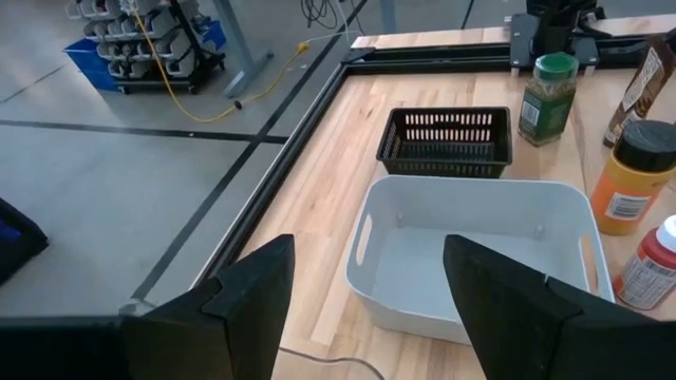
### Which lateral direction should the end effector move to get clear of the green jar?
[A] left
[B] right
[A] left

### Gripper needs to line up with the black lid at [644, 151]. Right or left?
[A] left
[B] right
[B] right

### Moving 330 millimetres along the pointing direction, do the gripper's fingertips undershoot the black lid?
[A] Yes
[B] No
[B] No

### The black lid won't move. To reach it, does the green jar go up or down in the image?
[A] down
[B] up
[A] down

